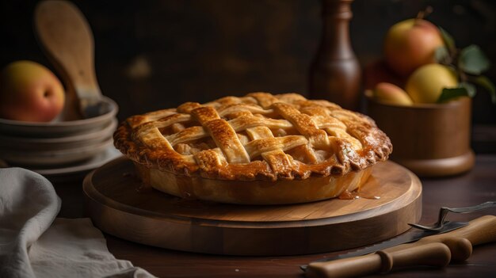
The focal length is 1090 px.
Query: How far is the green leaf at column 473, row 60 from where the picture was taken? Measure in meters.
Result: 1.26
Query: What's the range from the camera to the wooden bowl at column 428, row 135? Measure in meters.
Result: 1.22
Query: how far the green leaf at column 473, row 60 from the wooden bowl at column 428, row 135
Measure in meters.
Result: 0.12
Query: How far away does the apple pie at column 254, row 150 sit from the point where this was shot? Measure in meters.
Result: 1.01
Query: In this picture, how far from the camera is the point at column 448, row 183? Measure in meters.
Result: 1.22
